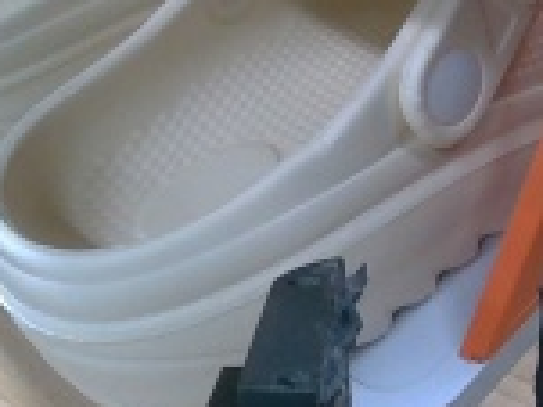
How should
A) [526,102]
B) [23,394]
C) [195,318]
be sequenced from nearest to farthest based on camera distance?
1. [195,318]
2. [526,102]
3. [23,394]

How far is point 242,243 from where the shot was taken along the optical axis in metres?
0.15

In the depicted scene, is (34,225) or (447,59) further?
(34,225)

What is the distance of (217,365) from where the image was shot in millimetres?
164

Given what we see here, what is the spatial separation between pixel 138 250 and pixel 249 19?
0.09 meters

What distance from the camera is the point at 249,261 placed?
0.511ft

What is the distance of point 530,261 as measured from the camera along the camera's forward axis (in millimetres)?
167

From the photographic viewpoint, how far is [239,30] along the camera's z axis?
219 mm

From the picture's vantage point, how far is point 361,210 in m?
0.16

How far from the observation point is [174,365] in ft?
0.53

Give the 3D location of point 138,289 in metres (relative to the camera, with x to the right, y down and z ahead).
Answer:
(-0.025, 0.017, 0.154)

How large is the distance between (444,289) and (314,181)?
56 millimetres

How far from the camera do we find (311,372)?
0.250 ft

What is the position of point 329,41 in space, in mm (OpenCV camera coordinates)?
(17, -45, 226)

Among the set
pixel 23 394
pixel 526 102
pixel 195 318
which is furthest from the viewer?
pixel 23 394

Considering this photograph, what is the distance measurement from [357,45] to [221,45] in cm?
3.8

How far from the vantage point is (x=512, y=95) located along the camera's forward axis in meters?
0.17

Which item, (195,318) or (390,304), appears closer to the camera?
(195,318)

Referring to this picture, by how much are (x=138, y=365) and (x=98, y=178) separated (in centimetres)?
5.6

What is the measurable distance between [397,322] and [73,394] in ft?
0.30

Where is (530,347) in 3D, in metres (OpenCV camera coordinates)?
(0.065, 0.036, 0.188)

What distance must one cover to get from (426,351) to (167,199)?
7.4 cm

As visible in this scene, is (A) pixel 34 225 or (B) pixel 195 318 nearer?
(B) pixel 195 318
